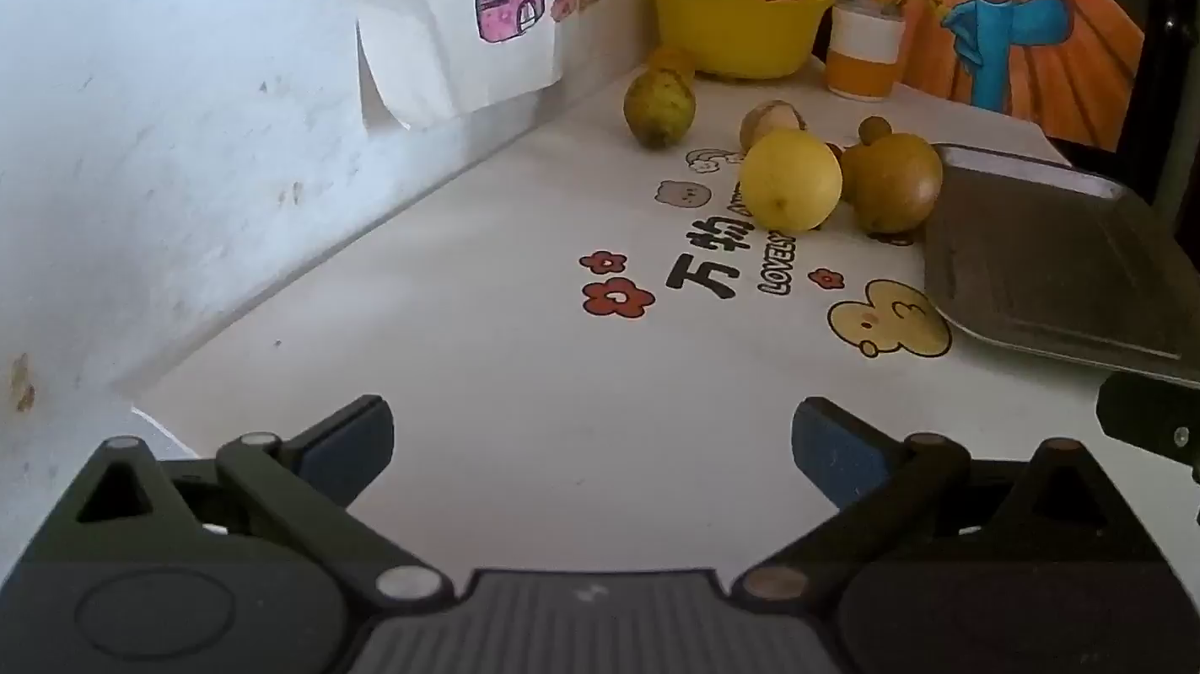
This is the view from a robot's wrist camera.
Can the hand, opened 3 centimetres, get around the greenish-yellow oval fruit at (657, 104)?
No.
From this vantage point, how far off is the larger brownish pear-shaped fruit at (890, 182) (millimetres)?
317 millimetres.
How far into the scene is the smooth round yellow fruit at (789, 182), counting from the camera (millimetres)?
311 millimetres.
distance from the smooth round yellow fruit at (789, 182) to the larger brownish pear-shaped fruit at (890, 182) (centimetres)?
6.4 centimetres.
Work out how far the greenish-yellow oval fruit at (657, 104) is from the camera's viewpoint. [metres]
0.421 metres.
